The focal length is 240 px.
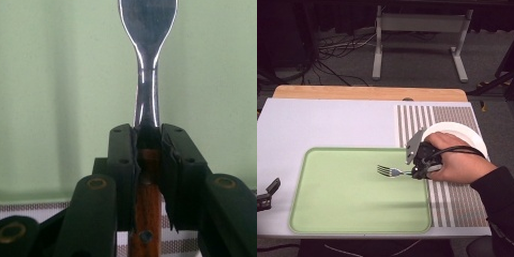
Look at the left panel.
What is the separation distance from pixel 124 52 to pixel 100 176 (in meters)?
0.147

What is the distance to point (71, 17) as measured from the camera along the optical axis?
0.193m

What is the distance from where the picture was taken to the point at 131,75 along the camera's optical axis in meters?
0.201

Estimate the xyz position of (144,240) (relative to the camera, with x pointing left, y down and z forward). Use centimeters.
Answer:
(-0.6, 4.1, 8.8)

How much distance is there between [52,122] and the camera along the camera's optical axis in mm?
195

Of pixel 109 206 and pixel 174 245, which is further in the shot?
pixel 174 245

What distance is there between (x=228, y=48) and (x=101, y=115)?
121 millimetres

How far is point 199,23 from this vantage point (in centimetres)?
20.4

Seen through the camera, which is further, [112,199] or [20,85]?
[20,85]

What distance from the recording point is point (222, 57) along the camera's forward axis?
20.7 cm

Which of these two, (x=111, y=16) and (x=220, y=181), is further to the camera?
(x=111, y=16)

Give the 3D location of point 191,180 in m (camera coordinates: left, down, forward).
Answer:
(-0.019, 0.016, 0.075)

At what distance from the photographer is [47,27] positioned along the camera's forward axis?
192 mm

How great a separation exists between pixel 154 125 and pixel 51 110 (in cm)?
12.3

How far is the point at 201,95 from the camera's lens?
206 millimetres

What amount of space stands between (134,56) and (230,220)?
16.6 centimetres

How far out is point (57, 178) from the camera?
0.646 feet

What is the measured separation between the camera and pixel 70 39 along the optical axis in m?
0.194

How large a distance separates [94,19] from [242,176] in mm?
179

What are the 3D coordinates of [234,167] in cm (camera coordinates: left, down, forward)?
(-9.1, 3.4, 20.9)

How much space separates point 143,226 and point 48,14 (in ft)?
0.577
